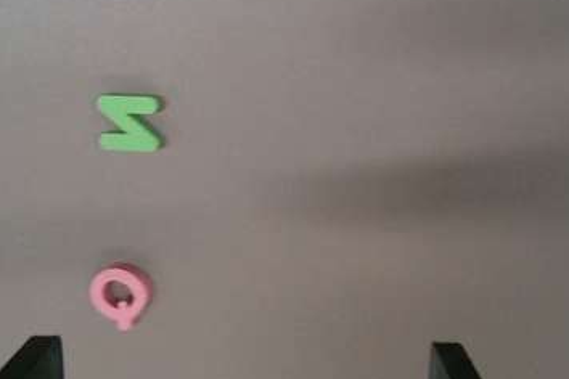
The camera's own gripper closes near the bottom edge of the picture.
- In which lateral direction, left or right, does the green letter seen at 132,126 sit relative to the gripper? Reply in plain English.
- Measured against the claw, the green letter seen at 132,126 lies left.
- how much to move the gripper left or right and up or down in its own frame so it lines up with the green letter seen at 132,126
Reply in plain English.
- To line the gripper up with the green letter seen at 132,126 in its own frame, it should move 7.0 centimetres to the left and 5.4 centimetres up.
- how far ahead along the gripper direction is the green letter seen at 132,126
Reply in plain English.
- Along the tool axis, the green letter seen at 132,126 sits beyond the tool tip by 16.6 centimetres.
